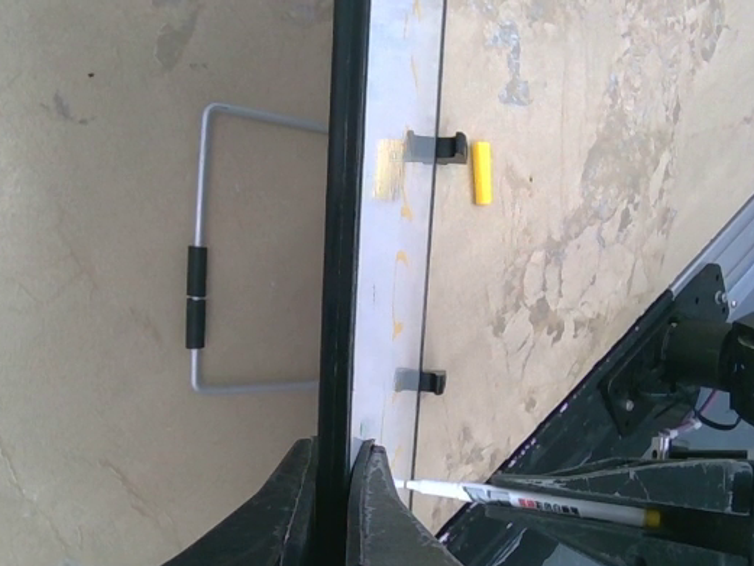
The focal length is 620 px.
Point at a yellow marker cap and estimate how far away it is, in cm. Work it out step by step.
Position in the image: (481, 151)
Opposite edges: (480, 142), (485, 205)
Apparent span = √((485 − 480)² + (205 − 142)²) = 63 px
Real span ≈ 4.3 cm
Distance from the camera = focal length × real span ÷ apparent span = 620 × 4.3 ÷ 63 = 42.3 cm
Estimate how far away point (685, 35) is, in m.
0.542
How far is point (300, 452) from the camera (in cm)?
13.2
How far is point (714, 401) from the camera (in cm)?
65.8
